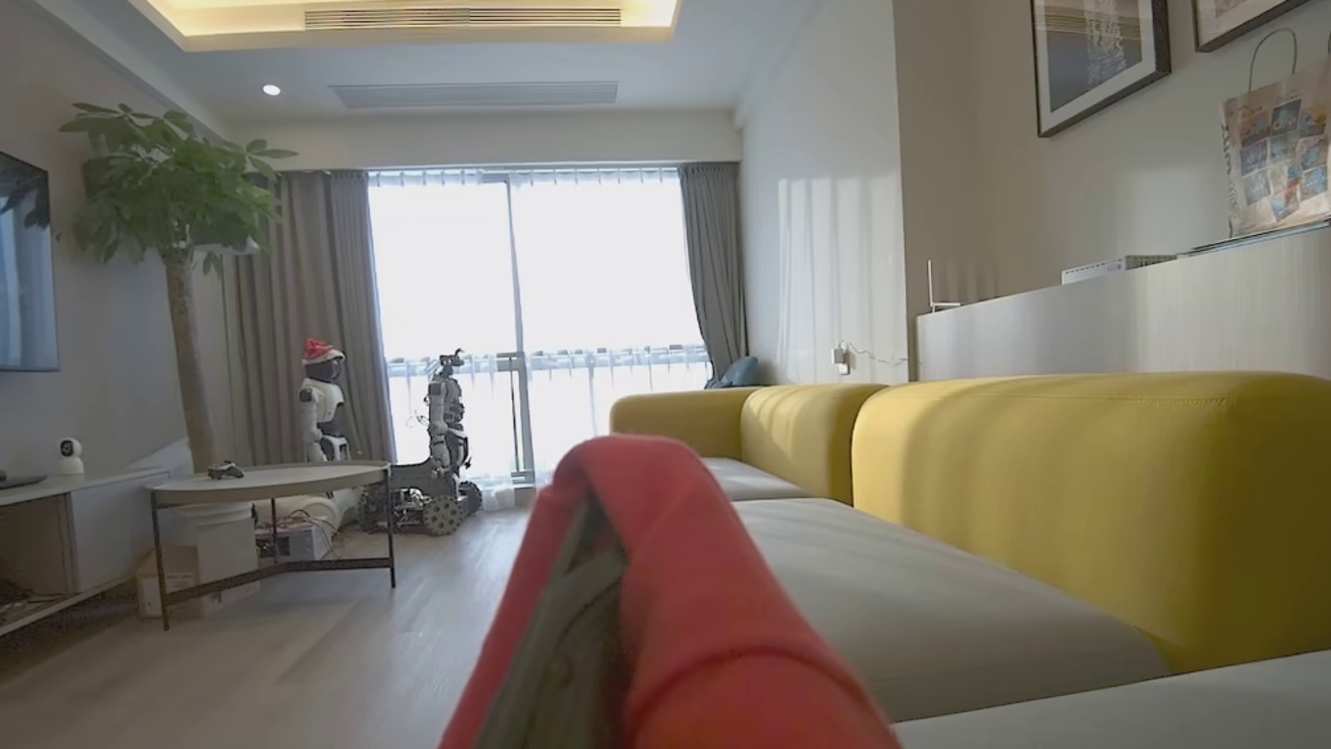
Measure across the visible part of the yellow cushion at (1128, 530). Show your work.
True size ~ 35.4 cm
Endpoints: (1125, 376), (1130, 623)
Apparent size = sqrt((1130 - 1125)**2 + (623 - 376)**2) = 247 px
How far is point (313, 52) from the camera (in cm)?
332.5
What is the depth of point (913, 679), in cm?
76.5
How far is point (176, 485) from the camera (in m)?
2.27
